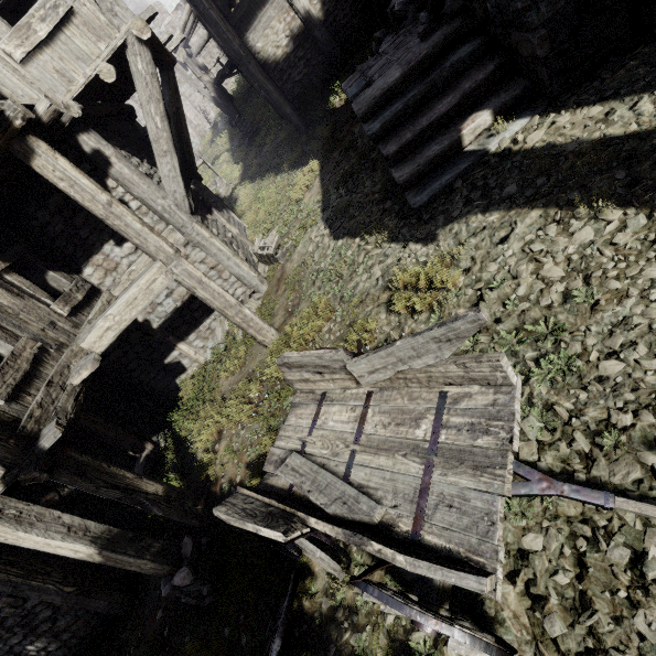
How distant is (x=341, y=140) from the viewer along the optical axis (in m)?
10.4

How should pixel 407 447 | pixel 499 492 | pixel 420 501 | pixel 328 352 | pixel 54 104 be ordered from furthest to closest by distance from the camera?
pixel 54 104 → pixel 328 352 → pixel 407 447 → pixel 420 501 → pixel 499 492

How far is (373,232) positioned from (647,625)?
20.0 feet

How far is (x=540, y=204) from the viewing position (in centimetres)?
449

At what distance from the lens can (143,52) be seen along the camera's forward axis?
21.3 feet

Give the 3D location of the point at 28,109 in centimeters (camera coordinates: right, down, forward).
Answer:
(-422, -307, 493)

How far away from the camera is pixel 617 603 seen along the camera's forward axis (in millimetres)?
2461

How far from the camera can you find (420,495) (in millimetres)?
2873

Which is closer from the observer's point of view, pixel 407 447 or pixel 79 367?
pixel 407 447

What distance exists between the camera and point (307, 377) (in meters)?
4.60

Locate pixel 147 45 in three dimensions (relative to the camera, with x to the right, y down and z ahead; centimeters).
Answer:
(-333, -518, 649)

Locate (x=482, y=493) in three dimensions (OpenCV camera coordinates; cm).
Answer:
(112, 120, 257)

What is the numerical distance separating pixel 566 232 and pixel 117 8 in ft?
26.4

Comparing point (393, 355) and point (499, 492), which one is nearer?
point (499, 492)

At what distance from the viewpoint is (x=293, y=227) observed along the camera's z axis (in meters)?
9.91

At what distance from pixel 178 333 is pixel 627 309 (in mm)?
9006

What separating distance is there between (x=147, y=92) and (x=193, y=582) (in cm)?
836

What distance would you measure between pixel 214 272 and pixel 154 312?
183 centimetres

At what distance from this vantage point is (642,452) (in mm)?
2752

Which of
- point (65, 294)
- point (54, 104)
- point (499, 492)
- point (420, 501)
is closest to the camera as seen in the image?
point (499, 492)

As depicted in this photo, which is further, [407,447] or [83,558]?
[83,558]

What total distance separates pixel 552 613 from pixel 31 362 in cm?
710

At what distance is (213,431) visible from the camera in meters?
7.28
